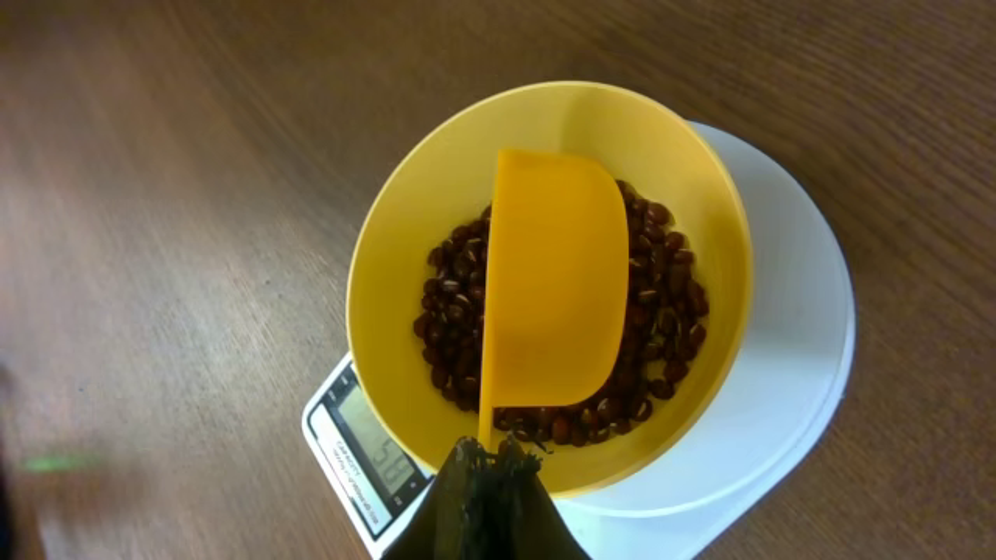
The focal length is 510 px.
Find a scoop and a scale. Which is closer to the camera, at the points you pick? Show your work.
Scoop: at (557, 246), depth ≈ 10.5 cm
Scale: at (655, 515), depth ≈ 15.8 cm
Compare the depths: 10.5 < 15.8
Closer to the camera: scoop
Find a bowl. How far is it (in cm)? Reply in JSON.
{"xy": [596, 122], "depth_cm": 15.8}
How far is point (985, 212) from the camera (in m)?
0.17
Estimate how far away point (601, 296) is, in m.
0.10
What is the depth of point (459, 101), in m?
0.28
